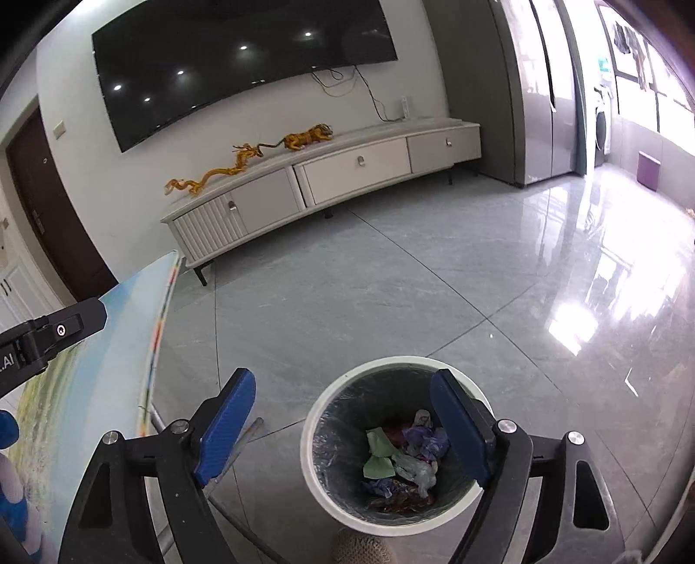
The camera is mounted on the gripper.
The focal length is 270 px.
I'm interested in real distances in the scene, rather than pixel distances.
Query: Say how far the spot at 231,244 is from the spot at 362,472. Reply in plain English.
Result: Between the spot at 231,244 and the spot at 362,472, the distance is 110.3 centimeters.
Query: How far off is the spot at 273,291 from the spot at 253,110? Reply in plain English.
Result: Measured point to point, the spot at 253,110 and the spot at 273,291 are 95.6 centimeters apart.
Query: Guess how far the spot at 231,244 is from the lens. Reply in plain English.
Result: The spot at 231,244 has a depth from the camera of 116.1 centimeters.
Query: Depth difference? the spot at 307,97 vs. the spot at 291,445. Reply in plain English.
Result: Compared with the spot at 291,445, the spot at 307,97 is farther from the lens by 54.4 centimeters.
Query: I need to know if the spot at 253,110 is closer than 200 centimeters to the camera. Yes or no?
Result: yes
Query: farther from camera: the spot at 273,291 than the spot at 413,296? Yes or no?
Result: yes
